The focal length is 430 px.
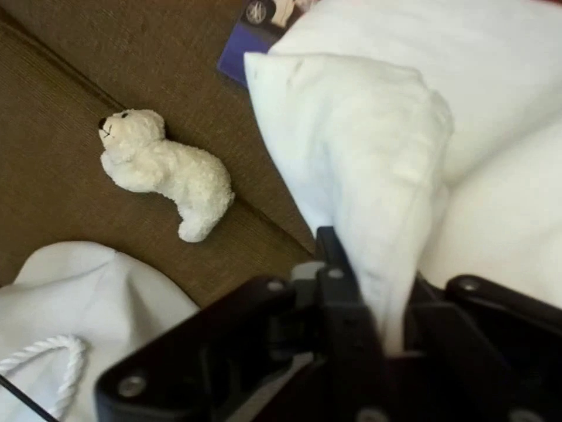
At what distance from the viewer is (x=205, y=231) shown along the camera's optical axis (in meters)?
0.533

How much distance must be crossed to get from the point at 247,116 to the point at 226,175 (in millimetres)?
82

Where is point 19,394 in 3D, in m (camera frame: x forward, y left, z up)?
(0.388, 0.243, -0.170)

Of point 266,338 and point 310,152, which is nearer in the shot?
point 266,338

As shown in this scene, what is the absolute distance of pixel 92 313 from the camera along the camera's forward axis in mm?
537

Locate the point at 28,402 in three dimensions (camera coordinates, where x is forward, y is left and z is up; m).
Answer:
(0.391, 0.236, -0.180)

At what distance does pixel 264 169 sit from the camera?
513 millimetres

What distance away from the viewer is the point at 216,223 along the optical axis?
0.529 metres

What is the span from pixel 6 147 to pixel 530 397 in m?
0.661

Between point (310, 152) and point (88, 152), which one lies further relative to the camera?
point (88, 152)

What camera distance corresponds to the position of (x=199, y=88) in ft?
1.522

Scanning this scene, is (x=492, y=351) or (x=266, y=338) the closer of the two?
(x=492, y=351)

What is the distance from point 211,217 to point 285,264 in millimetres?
137

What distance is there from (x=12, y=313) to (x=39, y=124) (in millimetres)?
249

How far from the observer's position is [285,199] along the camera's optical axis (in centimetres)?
53.2

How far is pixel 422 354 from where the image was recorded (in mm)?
98

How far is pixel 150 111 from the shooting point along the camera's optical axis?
498 millimetres
